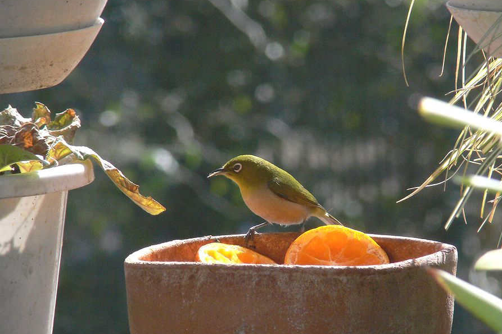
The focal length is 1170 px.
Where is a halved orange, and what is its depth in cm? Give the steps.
Pixel: (335, 248)
Edges: (289, 247), (385, 252)
Span in pixels = √((385 - 289)² + (252 - 247)²) = 96 px
Real span ≈ 7.4 cm
Distance = focal length × real span / span in pixels = 1170 × 7.4 / 96 = 90.2 cm
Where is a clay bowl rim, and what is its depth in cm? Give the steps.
Pixel: (300, 268)
Edges: (127, 256), (455, 256)
Span in pixels = 455 - 127 = 328 px
Real span ≈ 23.0 cm
Distance = focal length × real span / span in pixels = 1170 × 23.0 / 328 = 82.0 cm
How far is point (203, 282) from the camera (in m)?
0.806
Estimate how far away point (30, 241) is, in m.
0.906
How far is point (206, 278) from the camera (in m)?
0.805
